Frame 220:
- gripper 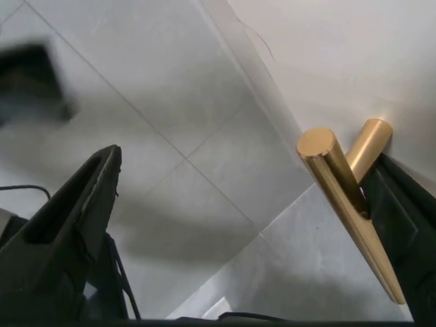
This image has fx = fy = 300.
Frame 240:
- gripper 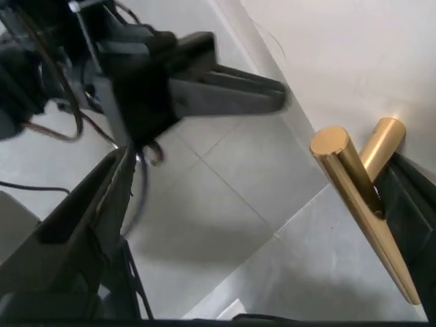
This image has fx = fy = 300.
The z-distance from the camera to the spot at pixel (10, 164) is 53.6 cm.
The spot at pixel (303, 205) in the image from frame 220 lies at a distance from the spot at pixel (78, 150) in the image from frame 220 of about 63.6 cm.
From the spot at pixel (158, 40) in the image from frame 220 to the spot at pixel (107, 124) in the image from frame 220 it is 17.8 cm.
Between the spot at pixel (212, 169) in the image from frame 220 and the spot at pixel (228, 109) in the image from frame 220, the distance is 15.7 cm.
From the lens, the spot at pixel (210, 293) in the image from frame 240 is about 93.6 cm away.
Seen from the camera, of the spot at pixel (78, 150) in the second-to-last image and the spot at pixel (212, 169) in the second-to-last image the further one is the spot at pixel (212, 169) in the second-to-last image.
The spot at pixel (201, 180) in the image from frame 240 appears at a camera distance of 69.8 cm.
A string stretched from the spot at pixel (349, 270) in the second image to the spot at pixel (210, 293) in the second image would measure 43.0 cm.
